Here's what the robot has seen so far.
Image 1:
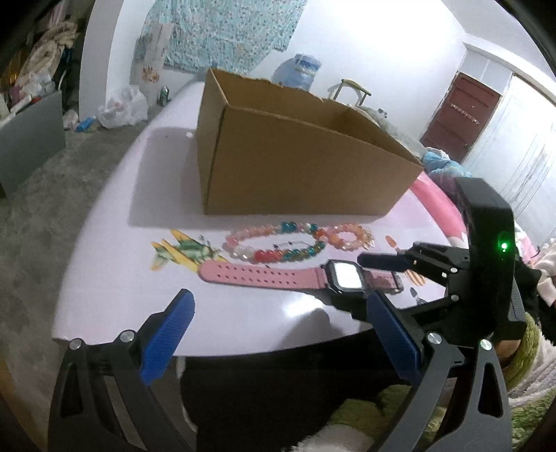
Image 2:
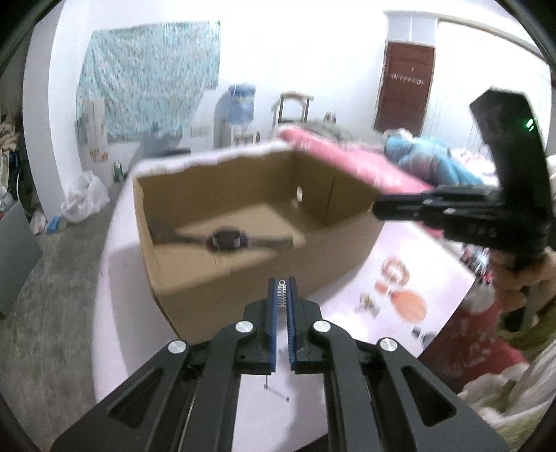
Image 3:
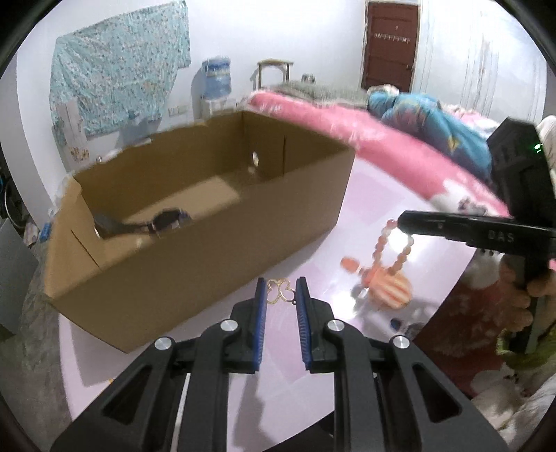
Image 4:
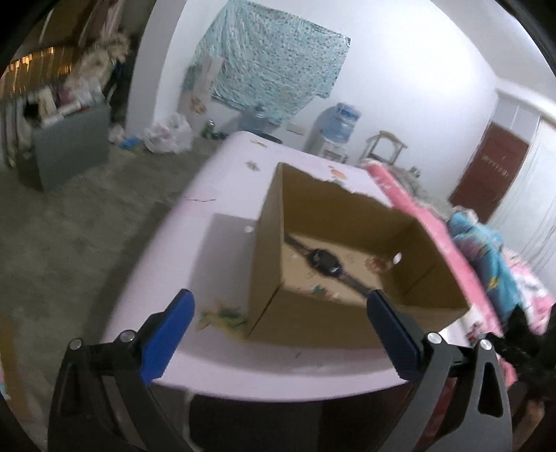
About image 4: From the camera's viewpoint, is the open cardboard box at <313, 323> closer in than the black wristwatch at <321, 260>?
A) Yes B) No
A) Yes
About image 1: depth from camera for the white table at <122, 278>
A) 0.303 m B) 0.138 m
B) 0.138 m
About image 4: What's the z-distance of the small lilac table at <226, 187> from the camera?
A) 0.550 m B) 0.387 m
B) 0.387 m
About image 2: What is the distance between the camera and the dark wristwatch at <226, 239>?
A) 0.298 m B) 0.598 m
A) 0.298 m
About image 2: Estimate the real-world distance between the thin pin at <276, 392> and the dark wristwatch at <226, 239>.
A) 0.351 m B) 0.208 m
B) 0.208 m
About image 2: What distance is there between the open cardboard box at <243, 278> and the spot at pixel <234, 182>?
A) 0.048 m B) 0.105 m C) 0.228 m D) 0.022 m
C) 0.228 m
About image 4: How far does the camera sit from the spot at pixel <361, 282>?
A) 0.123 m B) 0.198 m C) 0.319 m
C) 0.319 m
